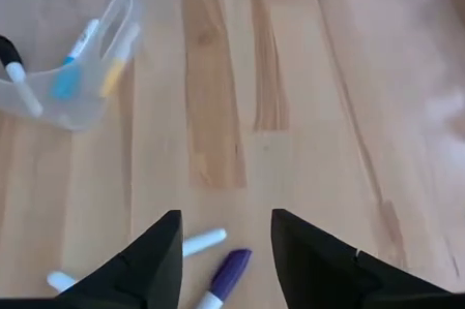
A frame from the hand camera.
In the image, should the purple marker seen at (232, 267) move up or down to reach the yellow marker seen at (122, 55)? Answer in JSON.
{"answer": "up"}
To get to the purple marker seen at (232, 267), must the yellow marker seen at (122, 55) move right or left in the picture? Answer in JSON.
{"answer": "right"}
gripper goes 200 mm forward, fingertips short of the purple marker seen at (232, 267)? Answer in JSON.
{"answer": false}
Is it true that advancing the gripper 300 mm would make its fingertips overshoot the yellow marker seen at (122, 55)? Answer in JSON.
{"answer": true}
